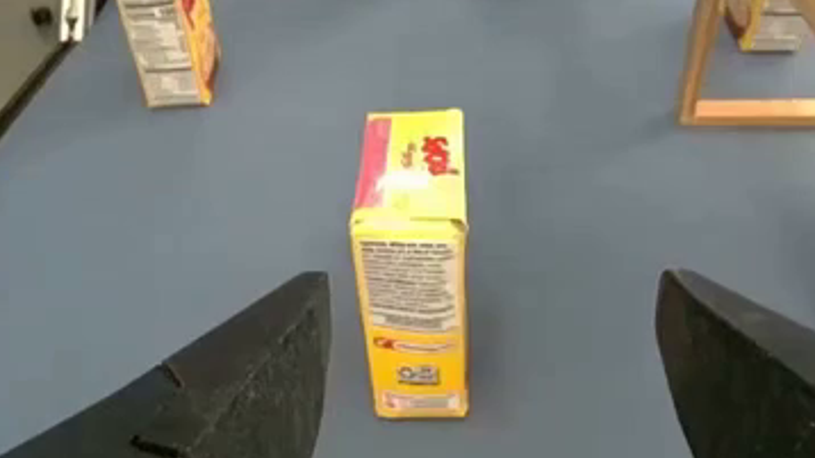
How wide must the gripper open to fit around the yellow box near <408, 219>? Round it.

4 cm

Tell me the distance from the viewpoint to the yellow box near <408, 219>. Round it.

27 cm

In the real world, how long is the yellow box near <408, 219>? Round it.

14 cm

